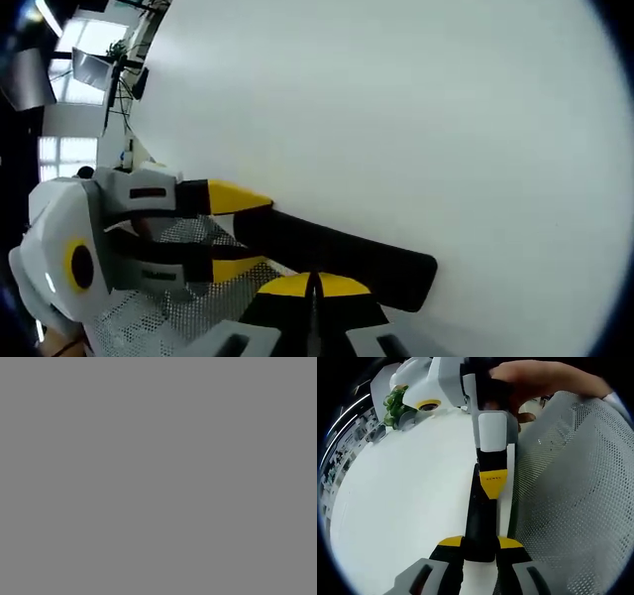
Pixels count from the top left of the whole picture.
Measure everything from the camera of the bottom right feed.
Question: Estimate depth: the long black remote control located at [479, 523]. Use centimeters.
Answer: 12.3 cm

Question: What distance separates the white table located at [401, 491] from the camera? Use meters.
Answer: 0.164 m

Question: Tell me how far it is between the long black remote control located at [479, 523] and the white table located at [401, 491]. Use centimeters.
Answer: 16.6 cm

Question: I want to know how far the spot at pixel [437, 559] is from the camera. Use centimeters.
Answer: 6.0 cm

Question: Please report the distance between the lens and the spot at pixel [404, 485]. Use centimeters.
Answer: 17.3 cm

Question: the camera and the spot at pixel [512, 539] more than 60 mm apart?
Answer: yep

